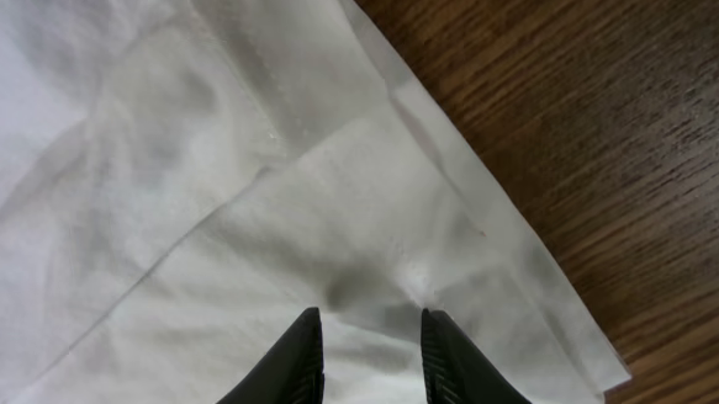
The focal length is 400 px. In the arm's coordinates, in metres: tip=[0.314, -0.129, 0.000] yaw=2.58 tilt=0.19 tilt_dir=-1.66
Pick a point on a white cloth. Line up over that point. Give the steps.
White cloth: at (241, 180)
Where the gripper would land: (384, 299)
Error right in the image ≈ -0.038 m
Error up in the image ≈ 0.032 m
Image right, in the arm's axes = (cos(yaw), sin(yaw)) = (cos(2.58), sin(2.58)) = (-0.846, 0.533)
Image up, in the arm's axes = (-sin(yaw), cos(yaw)) = (-0.533, -0.846)
Move = error right × image right + error up × image up = -0.038 × (-0.846, 0.533) + 0.032 × (-0.533, -0.846) = (0.015, -0.047) m
New position = tip + move = (0.314, -0.129) + (0.015, -0.047) = (0.329, -0.176) m
Length of the move = √(0.015² + (-0.047)²) = 0.049 m
Lined up already (within 0.02 m)? 0.049 ≥ 0.02, so no
